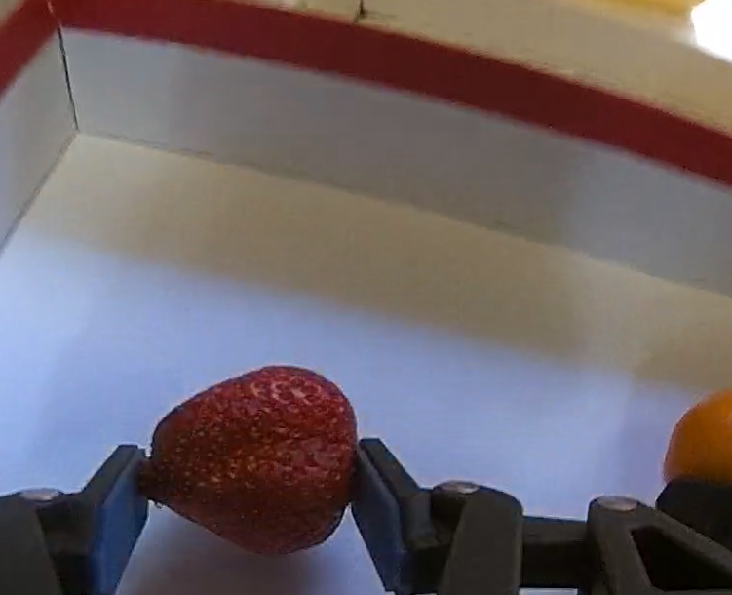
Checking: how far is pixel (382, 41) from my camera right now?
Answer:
19.7 centimetres.
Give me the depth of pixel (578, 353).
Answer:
21.9 centimetres.
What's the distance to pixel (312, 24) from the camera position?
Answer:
19.6 centimetres.
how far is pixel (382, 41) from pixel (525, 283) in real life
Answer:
8.9 centimetres.
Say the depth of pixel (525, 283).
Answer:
23.3 centimetres.
